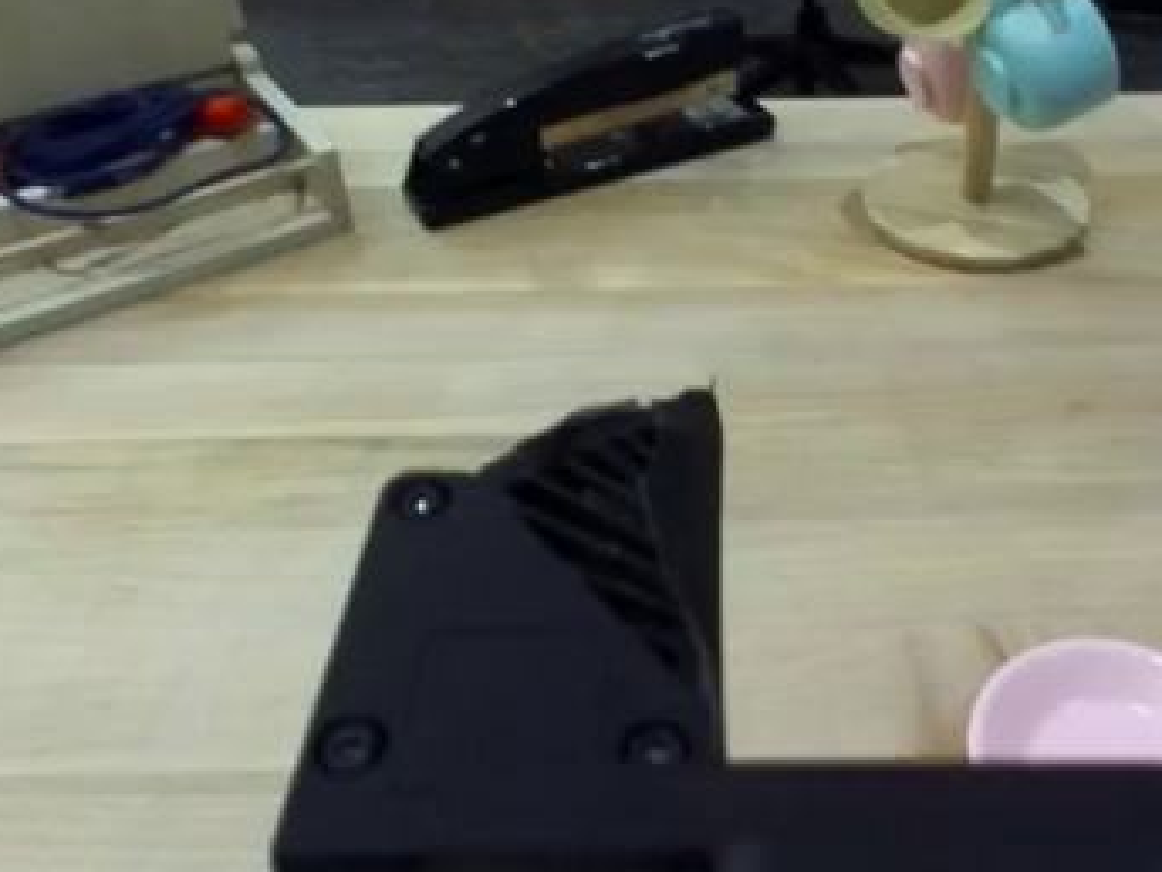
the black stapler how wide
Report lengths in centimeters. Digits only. 5.6
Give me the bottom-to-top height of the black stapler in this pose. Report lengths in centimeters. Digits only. 5.6
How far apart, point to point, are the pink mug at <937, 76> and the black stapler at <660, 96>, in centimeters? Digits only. 13.8
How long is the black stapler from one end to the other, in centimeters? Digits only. 16.2
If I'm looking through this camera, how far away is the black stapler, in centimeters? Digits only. 58.2
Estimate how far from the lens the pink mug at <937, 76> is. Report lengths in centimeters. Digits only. 51.1
